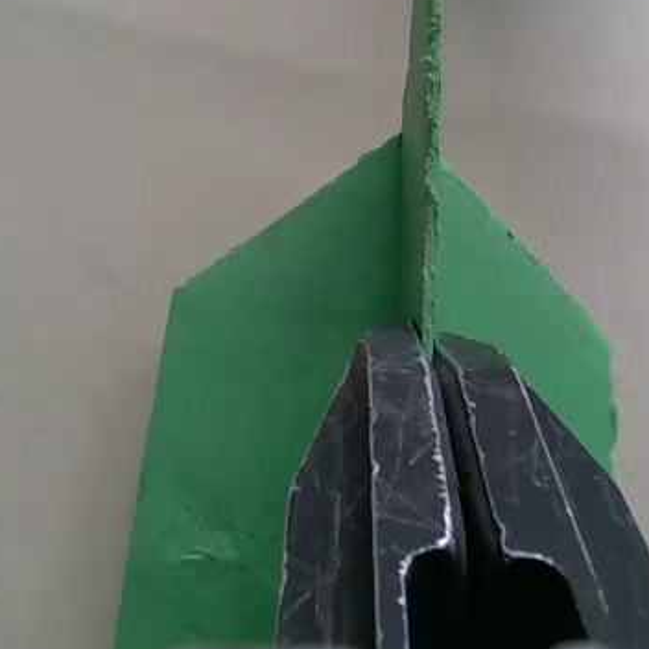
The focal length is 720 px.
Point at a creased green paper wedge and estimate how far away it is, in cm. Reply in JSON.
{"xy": [235, 430], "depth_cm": 11.2}
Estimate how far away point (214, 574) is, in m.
0.11
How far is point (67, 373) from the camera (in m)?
0.12
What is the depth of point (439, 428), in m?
0.07
